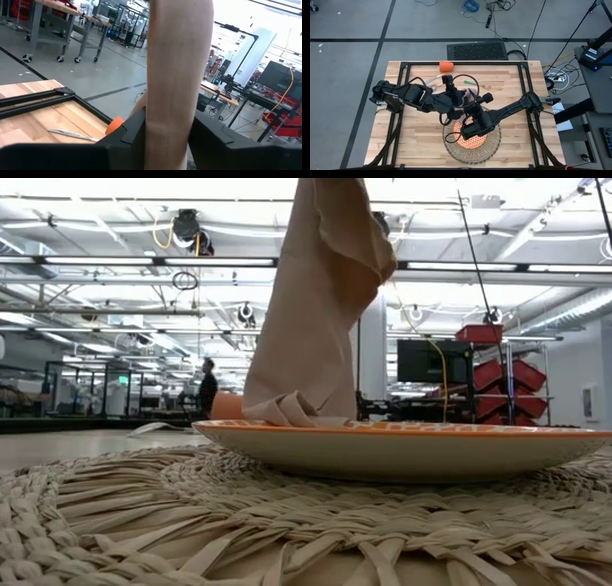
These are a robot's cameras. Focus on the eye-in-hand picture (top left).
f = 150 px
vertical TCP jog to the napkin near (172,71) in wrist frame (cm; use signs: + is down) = -3.8
